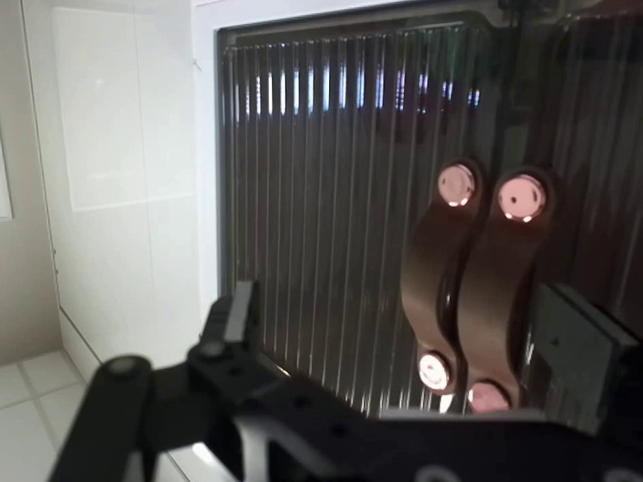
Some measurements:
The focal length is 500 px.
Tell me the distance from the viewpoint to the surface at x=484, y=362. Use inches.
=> 7.1
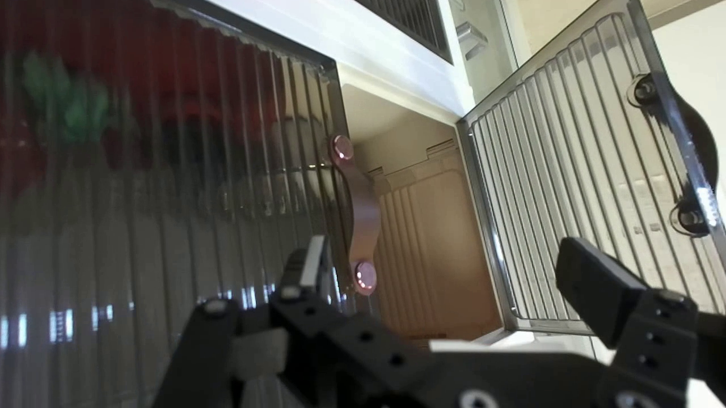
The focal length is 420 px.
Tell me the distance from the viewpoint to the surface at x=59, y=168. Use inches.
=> 5.9
